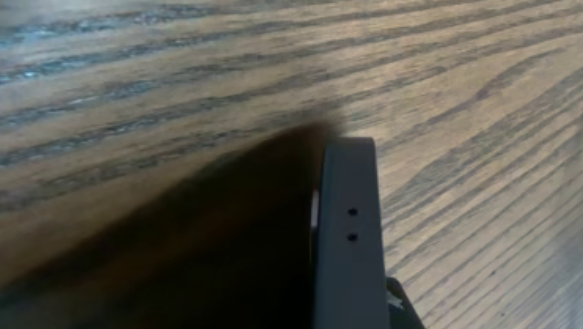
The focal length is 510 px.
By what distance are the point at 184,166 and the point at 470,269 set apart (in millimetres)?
103

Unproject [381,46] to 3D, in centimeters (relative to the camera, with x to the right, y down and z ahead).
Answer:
(1.5, -2.0, 8.3)

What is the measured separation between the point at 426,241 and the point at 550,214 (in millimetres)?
70

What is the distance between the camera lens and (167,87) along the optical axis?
0.065 m

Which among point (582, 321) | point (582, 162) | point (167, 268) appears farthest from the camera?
point (582, 321)

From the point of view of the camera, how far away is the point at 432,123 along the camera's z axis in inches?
4.00

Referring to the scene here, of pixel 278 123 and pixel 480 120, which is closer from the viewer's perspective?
pixel 278 123

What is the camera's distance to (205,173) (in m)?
0.075

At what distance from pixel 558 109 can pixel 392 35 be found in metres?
0.076

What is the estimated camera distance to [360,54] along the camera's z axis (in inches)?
3.19

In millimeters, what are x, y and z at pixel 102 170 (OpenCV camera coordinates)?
(-23, 1, 66)

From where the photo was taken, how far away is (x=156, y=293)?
0.080 m

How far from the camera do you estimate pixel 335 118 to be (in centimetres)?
8.5

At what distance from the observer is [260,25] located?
0.224 feet

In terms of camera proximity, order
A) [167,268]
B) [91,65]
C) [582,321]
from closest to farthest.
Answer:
[91,65], [167,268], [582,321]

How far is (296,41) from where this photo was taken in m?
0.073

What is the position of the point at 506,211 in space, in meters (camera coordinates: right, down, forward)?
(0.062, 0.014, 0.143)

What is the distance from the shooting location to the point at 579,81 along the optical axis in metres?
0.134

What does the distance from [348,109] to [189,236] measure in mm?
32

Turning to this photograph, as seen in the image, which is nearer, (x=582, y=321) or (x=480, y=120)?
(x=480, y=120)
